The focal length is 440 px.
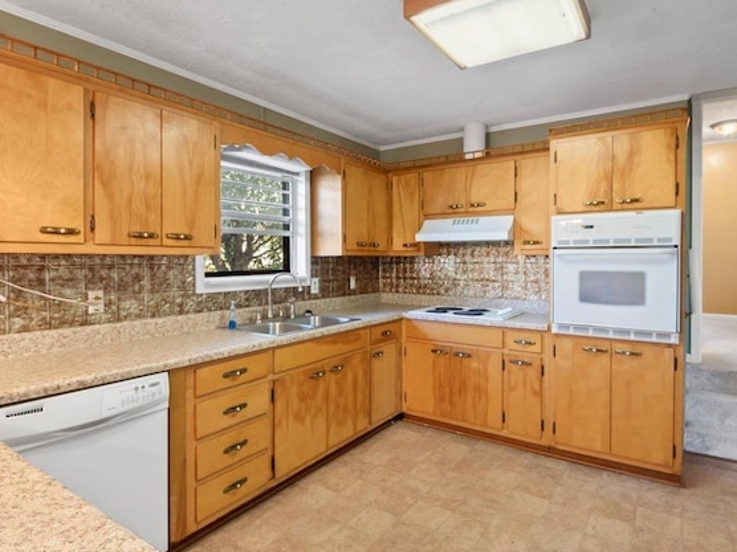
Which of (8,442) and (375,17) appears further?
(375,17)

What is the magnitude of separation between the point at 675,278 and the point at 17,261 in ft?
11.3

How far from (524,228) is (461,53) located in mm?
1542

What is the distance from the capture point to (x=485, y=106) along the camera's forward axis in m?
3.36

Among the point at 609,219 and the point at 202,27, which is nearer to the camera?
the point at 202,27

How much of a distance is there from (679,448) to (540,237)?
5.25ft

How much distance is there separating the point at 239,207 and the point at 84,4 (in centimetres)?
147

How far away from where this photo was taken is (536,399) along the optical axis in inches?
120

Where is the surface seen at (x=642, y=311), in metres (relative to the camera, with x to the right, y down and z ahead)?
(1.67, 0.22, 2.65)

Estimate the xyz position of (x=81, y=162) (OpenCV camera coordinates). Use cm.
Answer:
(-126, -50, 199)

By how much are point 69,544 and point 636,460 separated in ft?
9.96

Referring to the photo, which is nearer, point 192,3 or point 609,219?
point 192,3

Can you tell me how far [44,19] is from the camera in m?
2.19

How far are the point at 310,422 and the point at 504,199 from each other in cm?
220

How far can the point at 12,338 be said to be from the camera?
2.05 meters

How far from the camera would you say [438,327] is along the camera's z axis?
3.45 m

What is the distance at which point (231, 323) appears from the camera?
116 inches

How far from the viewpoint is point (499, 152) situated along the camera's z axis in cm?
349

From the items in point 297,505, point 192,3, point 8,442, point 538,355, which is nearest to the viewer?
point 8,442

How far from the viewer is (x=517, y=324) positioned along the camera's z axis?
306cm

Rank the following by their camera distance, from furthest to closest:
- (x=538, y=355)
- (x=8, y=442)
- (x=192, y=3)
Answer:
(x=538, y=355) > (x=192, y=3) > (x=8, y=442)

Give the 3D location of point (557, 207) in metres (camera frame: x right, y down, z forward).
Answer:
(1.28, -0.47, 2.95)

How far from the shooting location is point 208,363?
2169 millimetres
